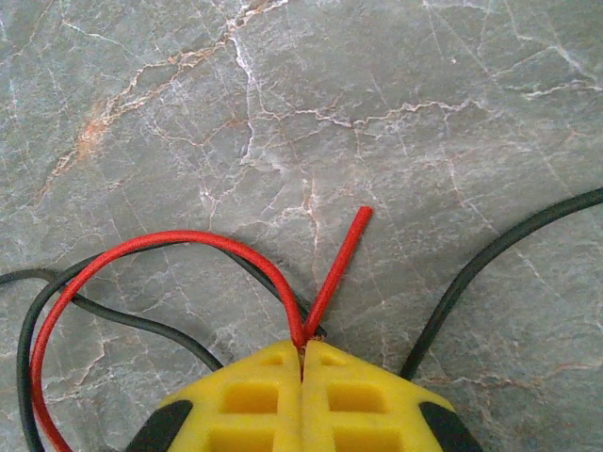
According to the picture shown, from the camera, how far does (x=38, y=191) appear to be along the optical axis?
0.136m

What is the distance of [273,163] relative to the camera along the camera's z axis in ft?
0.352

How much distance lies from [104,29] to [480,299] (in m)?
0.148

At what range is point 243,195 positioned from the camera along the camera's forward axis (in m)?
0.110

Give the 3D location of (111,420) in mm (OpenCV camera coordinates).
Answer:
(-65, 67, 123)

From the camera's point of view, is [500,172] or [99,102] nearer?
[500,172]

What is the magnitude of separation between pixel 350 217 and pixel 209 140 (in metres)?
0.050

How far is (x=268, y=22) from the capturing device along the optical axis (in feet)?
0.357

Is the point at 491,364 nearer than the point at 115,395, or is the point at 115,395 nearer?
the point at 491,364

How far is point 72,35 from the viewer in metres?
0.133

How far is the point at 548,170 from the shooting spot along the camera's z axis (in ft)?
0.283

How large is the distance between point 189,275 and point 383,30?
0.091 metres

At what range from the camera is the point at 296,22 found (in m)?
0.106

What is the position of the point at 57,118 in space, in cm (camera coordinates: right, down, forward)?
(-9.1, -3.8, 13.4)

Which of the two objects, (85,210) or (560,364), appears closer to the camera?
(560,364)

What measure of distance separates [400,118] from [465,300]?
0.162ft

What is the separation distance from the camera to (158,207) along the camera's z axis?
0.391ft

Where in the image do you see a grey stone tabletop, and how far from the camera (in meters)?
[424, 113], 0.095 meters
